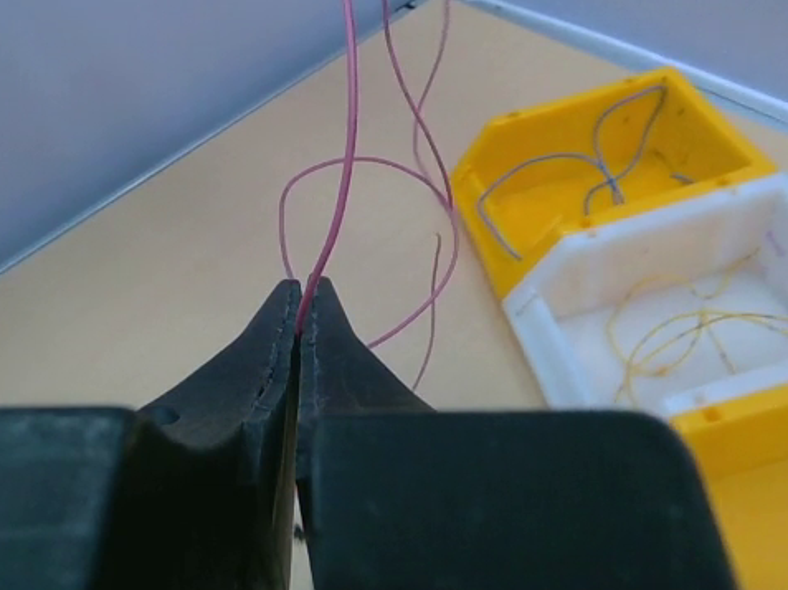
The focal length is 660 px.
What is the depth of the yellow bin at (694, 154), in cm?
43.7
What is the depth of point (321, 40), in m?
0.758
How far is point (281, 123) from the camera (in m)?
0.656
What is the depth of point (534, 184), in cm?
51.0
